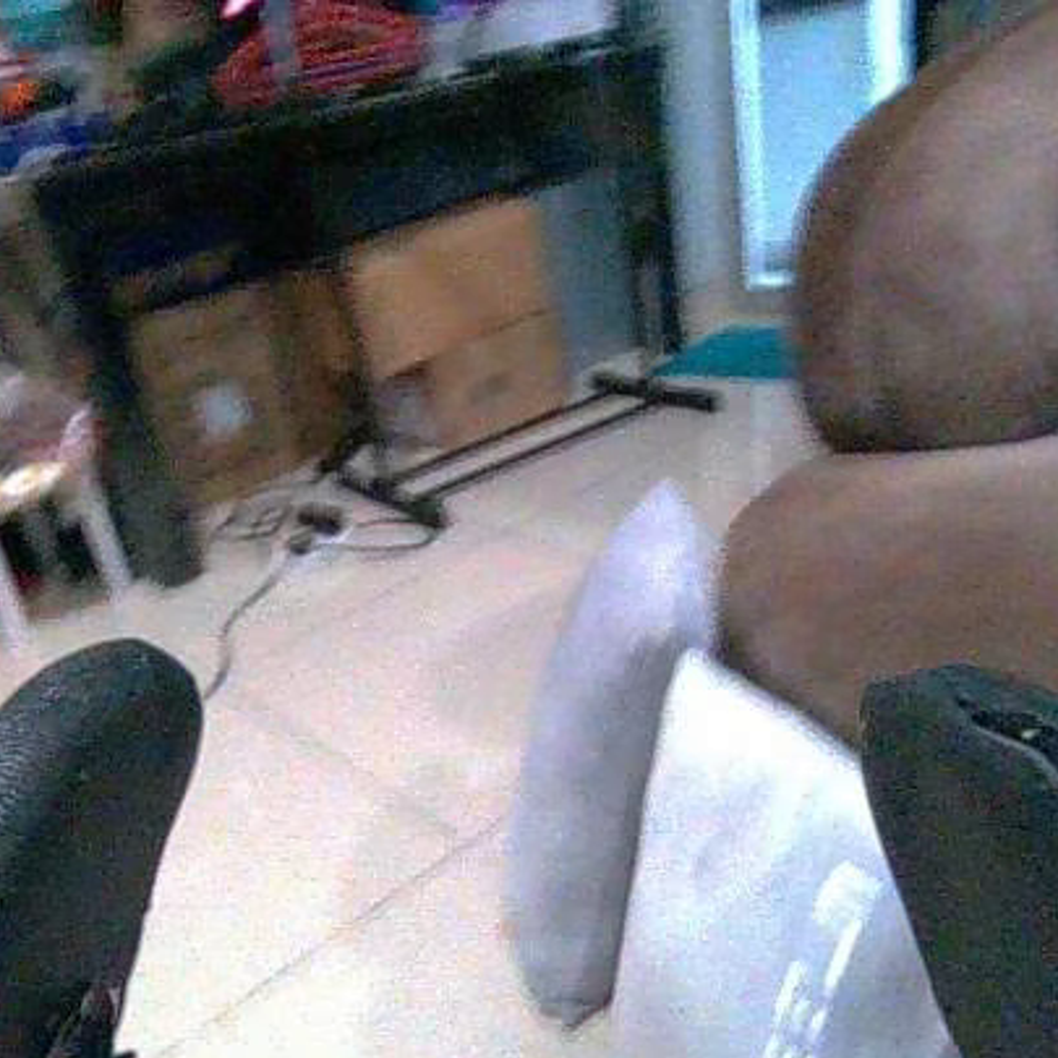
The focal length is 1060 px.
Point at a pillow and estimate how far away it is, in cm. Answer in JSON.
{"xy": [641, 612], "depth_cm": 72.1}
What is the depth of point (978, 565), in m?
0.622
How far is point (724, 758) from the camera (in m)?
0.583
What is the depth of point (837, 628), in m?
0.642
